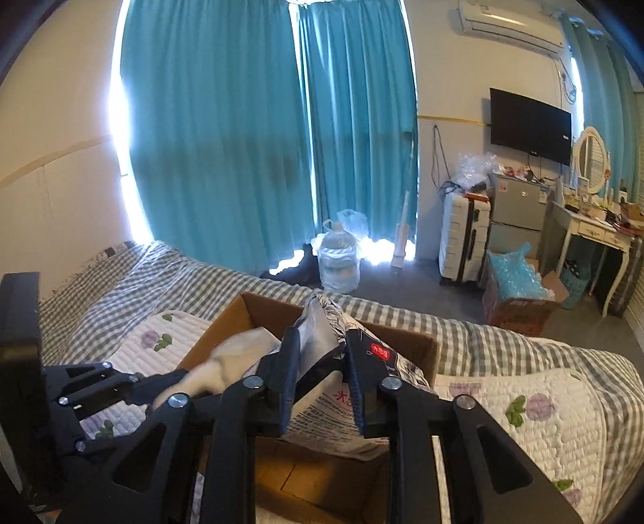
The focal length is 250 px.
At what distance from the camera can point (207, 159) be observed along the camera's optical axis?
3.623ft

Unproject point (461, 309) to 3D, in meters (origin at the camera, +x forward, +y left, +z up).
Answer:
(1.380, -0.887, -0.244)

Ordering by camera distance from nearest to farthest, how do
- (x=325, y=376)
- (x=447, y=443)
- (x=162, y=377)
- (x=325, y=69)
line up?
(x=447, y=443)
(x=325, y=376)
(x=162, y=377)
(x=325, y=69)

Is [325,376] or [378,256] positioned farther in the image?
[378,256]

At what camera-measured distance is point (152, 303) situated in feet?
1.481

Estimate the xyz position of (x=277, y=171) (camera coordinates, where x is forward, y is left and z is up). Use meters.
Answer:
(1.631, 0.308, 0.698)

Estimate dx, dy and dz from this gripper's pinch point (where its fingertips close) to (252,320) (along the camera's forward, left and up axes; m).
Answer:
(0.160, 0.083, -0.023)

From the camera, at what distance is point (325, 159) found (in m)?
1.953

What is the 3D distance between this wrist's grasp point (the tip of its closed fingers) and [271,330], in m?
0.170

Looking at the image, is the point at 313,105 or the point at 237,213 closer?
the point at 237,213

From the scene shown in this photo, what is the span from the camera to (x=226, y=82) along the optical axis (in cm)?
102.7

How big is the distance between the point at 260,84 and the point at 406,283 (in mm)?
1706

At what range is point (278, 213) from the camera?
5.697ft

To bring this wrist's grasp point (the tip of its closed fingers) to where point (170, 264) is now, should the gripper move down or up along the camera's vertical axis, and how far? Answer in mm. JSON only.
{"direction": "up", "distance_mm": 55}

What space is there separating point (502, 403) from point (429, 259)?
1859 millimetres

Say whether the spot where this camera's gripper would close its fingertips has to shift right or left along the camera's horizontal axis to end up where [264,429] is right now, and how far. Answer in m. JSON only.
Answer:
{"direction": "left", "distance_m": 0.018}

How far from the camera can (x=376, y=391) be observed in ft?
0.232

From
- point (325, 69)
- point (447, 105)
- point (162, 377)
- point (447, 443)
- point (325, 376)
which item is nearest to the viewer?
point (447, 443)

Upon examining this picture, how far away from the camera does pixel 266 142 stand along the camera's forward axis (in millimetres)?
1464

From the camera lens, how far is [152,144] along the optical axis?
80.0 centimetres

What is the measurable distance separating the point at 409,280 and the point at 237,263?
1.178m

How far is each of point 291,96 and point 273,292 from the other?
1.783 m

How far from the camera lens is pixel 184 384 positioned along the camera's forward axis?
132 millimetres

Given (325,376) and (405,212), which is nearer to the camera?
(325,376)

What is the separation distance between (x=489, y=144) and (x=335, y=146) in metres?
1.228

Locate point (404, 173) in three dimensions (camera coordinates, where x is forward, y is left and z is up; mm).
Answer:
(1792, -661, 778)

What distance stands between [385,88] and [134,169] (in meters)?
1.778
